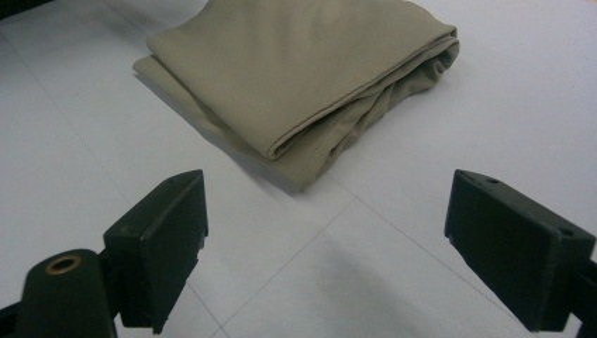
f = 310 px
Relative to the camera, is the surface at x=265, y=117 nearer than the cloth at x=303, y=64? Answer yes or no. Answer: Yes.
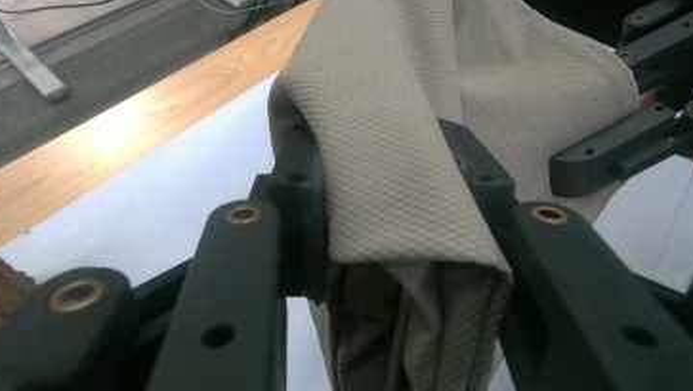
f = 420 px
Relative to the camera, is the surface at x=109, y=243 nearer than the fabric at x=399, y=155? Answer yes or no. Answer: No.
